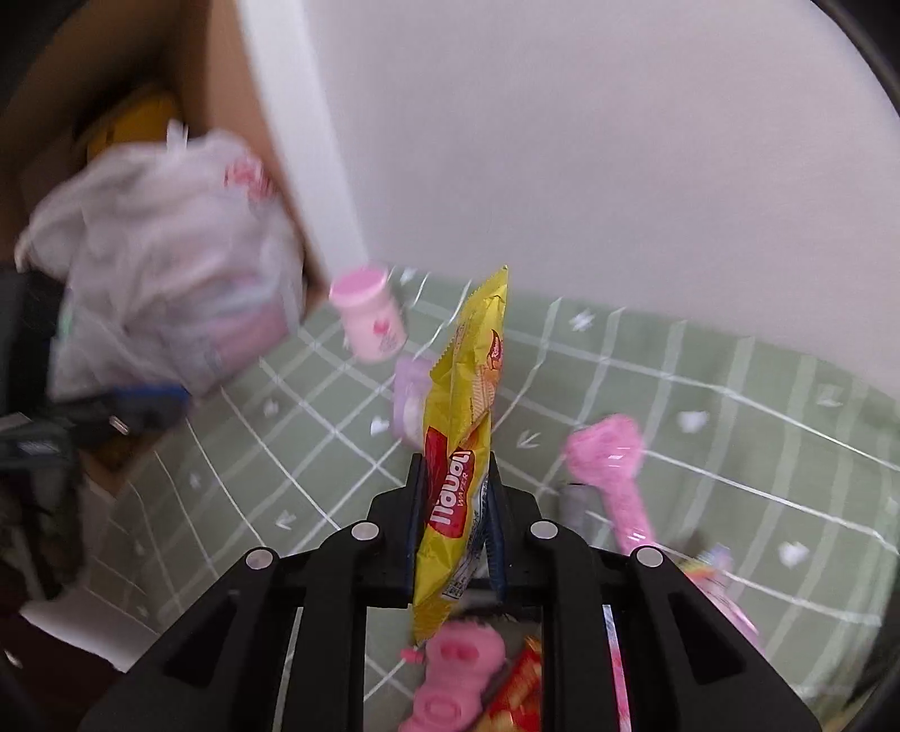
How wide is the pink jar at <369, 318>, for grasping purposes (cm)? About 4.8 cm, judging by the image.
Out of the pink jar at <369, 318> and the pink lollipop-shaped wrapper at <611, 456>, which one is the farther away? The pink jar, by depth.
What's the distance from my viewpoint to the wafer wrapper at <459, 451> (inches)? The depth is 3.6 in.
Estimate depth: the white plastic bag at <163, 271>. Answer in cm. Its depth is about 20.1 cm.
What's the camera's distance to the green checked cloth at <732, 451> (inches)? Around 5.7 in.
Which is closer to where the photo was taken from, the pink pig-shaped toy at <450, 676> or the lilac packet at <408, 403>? The pink pig-shaped toy is closer.
